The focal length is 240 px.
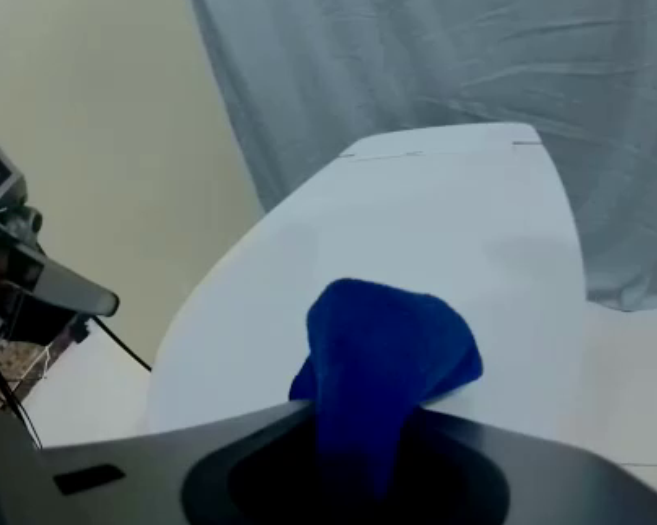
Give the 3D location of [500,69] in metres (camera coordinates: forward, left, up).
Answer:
(0.402, -0.376, 0.451)

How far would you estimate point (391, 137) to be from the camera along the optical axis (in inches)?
20.82

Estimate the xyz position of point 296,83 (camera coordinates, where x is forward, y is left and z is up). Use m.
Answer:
(0.726, 0.114, 0.595)

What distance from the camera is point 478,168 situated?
11.61 inches

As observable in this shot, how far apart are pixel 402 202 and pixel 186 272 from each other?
817mm

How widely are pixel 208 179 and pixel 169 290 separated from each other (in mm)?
440

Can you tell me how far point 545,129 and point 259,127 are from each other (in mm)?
956

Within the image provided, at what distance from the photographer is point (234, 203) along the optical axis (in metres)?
1.001

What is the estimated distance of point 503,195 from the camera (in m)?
0.234

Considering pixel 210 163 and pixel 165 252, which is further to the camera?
pixel 210 163

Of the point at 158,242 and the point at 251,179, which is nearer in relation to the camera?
the point at 158,242

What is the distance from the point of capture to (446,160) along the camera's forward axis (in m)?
0.344

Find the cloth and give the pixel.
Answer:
(381, 348)

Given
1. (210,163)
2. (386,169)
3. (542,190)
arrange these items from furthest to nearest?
1. (210,163)
2. (386,169)
3. (542,190)

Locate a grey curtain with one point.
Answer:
[513, 64]

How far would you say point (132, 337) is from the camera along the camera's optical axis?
664mm

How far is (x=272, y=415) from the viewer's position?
0.260 ft

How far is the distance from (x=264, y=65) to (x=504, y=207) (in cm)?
93.2

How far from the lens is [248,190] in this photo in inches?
41.46
